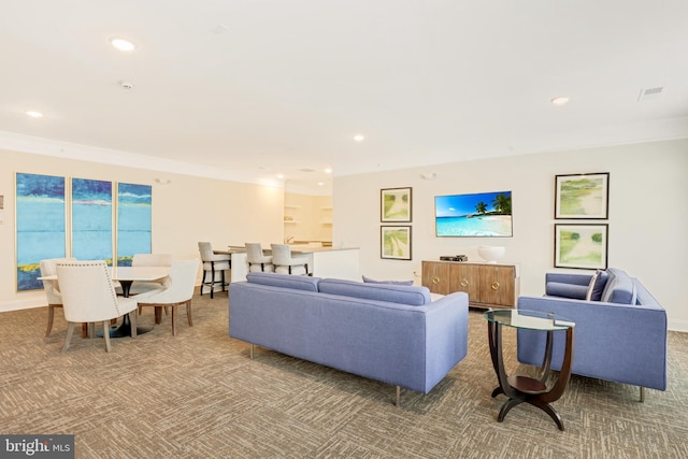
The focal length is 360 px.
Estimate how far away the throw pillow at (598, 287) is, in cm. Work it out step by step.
Endpoints: (603, 270), (591, 301)
Real span ≈ 29.9 cm
Span in pixels = √((603 − 591)² + (301 − 270)²) = 33 px
Depth = focal length × real span / span in pixels = 360 × 29.9 / 33 = 326.2 cm
